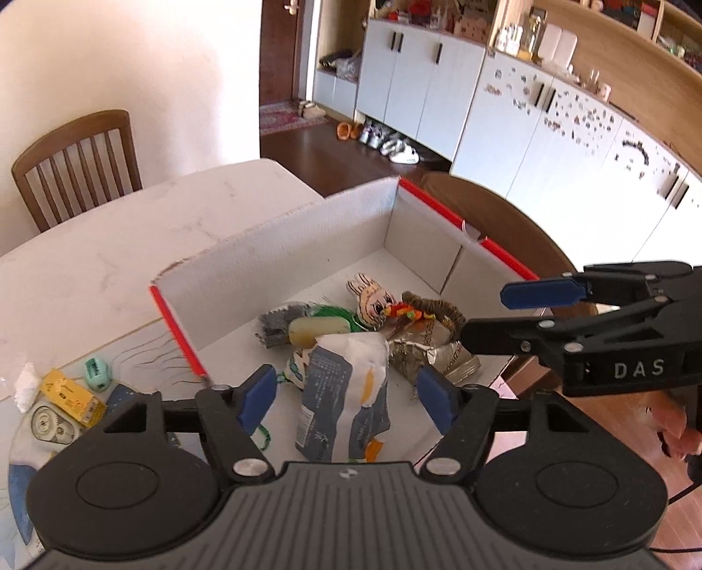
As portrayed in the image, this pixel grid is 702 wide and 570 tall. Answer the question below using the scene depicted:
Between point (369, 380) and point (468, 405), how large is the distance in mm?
125

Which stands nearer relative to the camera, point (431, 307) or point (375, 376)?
point (375, 376)

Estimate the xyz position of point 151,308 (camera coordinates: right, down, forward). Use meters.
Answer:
(-0.223, 0.018, 0.328)

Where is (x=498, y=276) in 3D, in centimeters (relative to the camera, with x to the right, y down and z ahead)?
(15.0, -1.6, 30.4)

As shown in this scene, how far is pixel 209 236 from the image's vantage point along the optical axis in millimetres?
412

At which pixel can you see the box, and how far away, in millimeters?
(281, 259), 310 millimeters

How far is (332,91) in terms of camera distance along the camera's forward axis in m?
2.440

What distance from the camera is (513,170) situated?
1584 millimetres

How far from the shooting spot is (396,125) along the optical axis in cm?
211.8

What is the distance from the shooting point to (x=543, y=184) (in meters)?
1.474

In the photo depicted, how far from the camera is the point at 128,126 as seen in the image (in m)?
0.770

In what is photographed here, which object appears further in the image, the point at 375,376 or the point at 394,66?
the point at 394,66

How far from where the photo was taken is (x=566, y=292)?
0.171 metres

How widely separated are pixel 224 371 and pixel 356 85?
255.9 cm

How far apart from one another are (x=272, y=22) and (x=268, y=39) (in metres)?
0.174

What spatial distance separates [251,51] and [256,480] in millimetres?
1321

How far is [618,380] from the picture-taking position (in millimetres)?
85

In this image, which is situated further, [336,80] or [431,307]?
[336,80]

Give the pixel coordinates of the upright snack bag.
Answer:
(345, 395)
